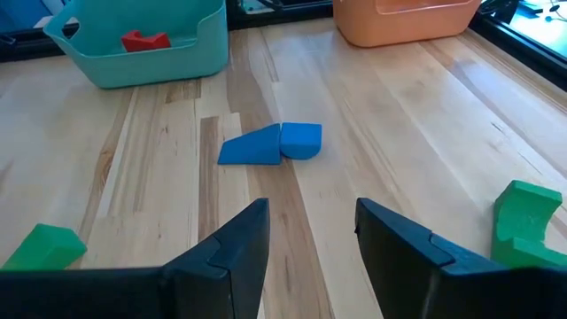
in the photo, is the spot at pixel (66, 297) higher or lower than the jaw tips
lower
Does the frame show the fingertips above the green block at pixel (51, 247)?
yes
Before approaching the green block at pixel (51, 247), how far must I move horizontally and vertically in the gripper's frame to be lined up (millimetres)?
left 175, down 70
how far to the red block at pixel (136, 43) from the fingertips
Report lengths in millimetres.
399
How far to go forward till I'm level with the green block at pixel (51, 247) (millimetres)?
68
